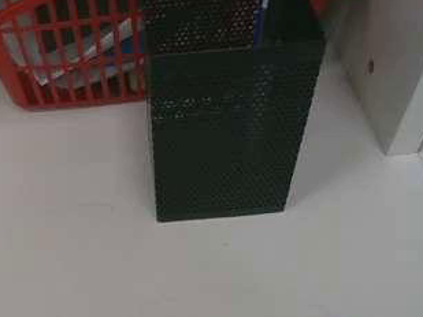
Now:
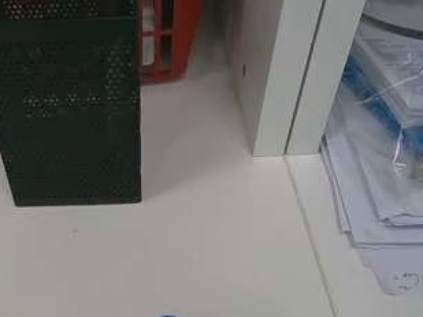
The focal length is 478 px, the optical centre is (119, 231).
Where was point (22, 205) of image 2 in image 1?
[164, 219]
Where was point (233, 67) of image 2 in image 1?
[348, 61]
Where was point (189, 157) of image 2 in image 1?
[320, 160]
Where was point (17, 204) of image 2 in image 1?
[158, 218]
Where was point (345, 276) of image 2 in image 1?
out of view
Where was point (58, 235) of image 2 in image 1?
[207, 249]
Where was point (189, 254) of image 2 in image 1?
[344, 262]
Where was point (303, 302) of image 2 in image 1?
out of view
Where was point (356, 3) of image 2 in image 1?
out of view
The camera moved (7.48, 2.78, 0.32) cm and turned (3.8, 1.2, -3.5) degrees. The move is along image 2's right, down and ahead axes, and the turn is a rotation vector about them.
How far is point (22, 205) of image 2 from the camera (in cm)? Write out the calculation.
In image 1: (164, 219)
Lens distortion: small
With the camera's turn undone = (164, 219) rotated by (-3.8, -1.2, 3.5) degrees = (154, 253)
Disparity in x = 154 - 22 = 132 px
Pixels from centre = 154 - 119 = 35 px
Depth = (focal length × move right - pixels from centre × move ahead) / disparity = (478 × 7.48 - 35 × 0.32) / 132 = (3575.44 - 11.2) / 132 = 3564.24 / 132 = 27.0 cm
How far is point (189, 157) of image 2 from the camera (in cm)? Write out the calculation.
In image 1: (320, 160)
Lens distortion: small
With the camera's turn undone = (320, 160) rotated by (-3.8, -1.2, 3.5) degrees = (310, 204)
Disparity in x = 310 - 189 = 121 px
Pixels from centre = 310 - 119 = 191 px
Depth = (focal length × move right - pixels from centre × move ahead) / disparity = (478 × 7.48 - 191 × 0.32) / 121 = (3575.44 - 61.12) / 121 = 3514.32 / 121 = 29.0 cm
